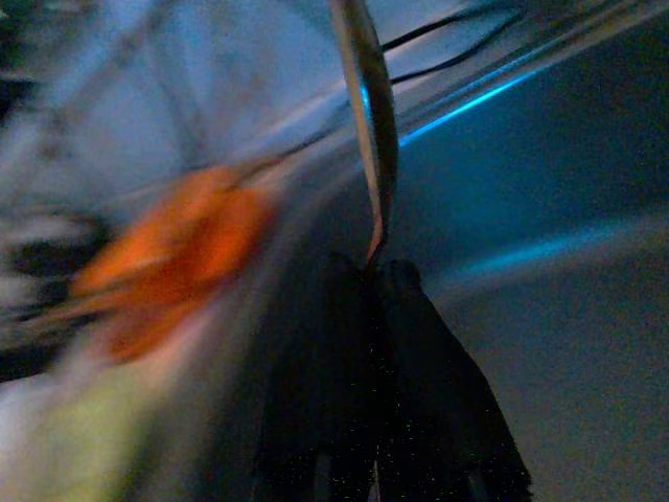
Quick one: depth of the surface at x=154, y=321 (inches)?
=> 15.1 in.
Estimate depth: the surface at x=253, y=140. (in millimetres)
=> 482 mm.
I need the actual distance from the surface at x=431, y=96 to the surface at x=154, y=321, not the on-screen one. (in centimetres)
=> 31.0 cm.
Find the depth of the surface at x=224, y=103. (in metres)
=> 0.451 m.
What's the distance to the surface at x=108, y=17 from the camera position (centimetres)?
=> 39.9 cm.
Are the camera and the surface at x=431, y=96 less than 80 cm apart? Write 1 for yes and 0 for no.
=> 1
